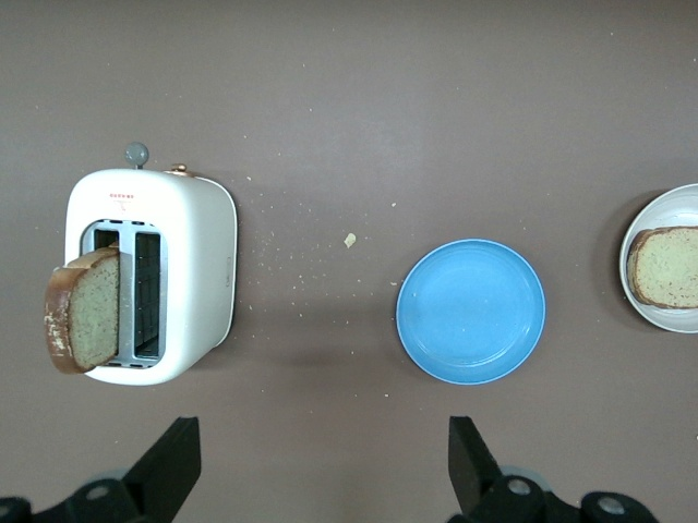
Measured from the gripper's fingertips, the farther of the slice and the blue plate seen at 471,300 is the blue plate.
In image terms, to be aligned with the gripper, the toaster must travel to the right.
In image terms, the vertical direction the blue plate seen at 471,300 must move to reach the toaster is up.
